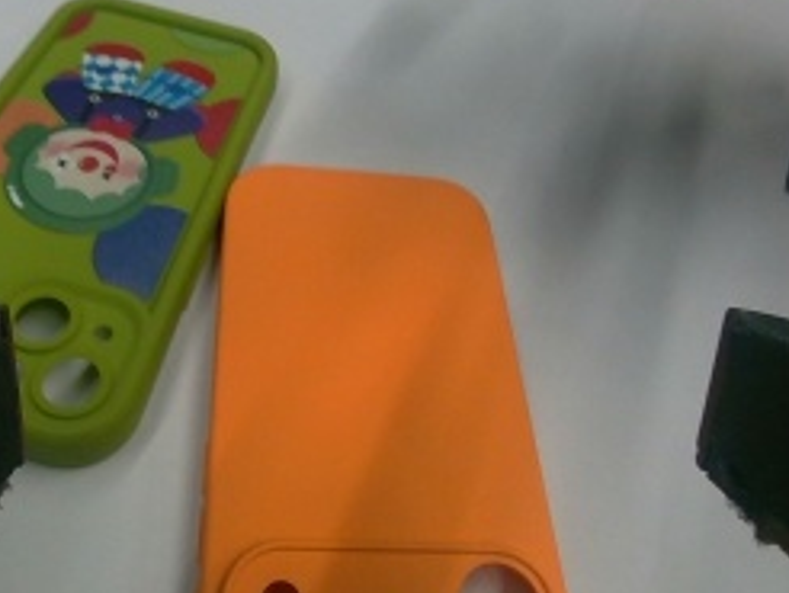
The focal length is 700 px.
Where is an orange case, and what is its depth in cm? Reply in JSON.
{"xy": [373, 383], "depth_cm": 16.4}
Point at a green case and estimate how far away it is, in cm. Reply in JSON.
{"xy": [59, 222], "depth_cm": 17.9}
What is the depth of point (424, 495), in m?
0.150
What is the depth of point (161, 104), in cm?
21.0
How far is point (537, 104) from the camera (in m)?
0.248
